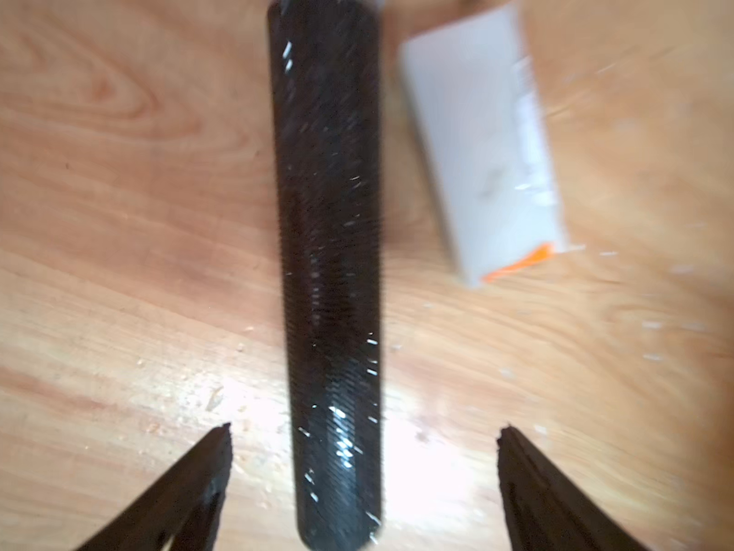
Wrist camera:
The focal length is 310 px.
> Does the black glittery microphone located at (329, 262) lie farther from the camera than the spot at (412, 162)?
no
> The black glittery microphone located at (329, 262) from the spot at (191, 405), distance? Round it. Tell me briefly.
Looks like 4 inches.
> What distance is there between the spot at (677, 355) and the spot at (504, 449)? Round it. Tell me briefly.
About 6 inches apart.
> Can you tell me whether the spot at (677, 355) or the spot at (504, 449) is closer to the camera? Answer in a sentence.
It looks like the spot at (504, 449) is nearer.
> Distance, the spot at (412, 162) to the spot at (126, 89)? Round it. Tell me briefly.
5 inches or so.
